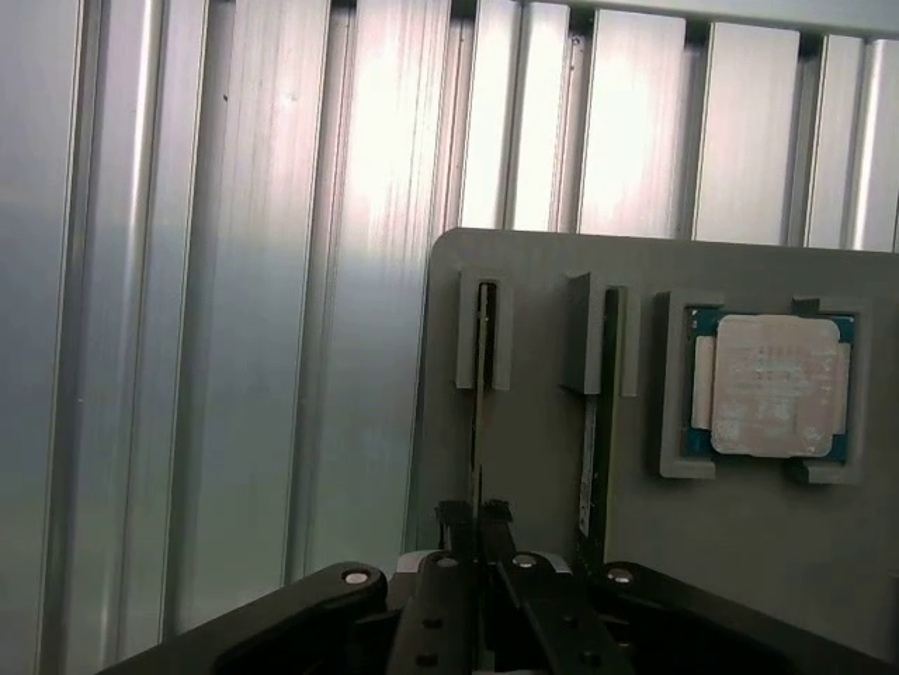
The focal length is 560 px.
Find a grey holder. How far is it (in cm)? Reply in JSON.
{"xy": [547, 280], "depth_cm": 17.5}
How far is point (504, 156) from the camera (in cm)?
18.3
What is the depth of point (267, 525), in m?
0.18
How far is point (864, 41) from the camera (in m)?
0.19
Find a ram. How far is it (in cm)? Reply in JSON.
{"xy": [478, 419], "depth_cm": 15.4}
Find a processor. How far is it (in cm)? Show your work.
Position in the image: (778, 384)
Edge pixels: (689, 382), (847, 386)
Apparent size = √((847 − 689)² + (386 − 382)²) = 158 px
Physical size ≈ 4.9 cm
Depth = focal length × physical size / apparent size = 560 × 4.9 / 158 = 17.4 cm
